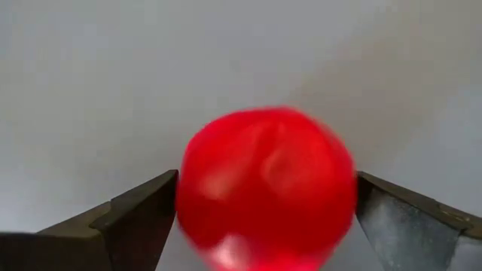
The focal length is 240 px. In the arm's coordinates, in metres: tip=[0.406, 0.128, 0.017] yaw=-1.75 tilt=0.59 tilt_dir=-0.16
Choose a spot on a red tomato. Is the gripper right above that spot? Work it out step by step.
Red tomato: pixel (267, 189)
Spot straight below the gripper: (265, 180)
Gap right in the picture ~ -0.001 m
Gap up in the picture ~ -0.005 m
Picture right, in the arm's axes = (cos(yaw), sin(yaw)) = (cos(-1.75), sin(-1.75)) = (-0.178, -0.984)
Picture up, in the arm's axes = (-sin(yaw), cos(yaw)) = (0.984, -0.178)
Move = gap right * picture right + gap up * picture up = -0.001 * (-0.178, -0.984) + (-0.005) * (0.984, -0.178) = (-0.005, 0.002) m
New position = tip + move = (0.406, 0.128) + (-0.005, 0.002) = (0.401, 0.130) m
Length of the move = sqrt((-0.005)**2 + 0.002**2) = 0.005 m
Lined up (within 0.02 m)? 0.005 < 0.02, so yes
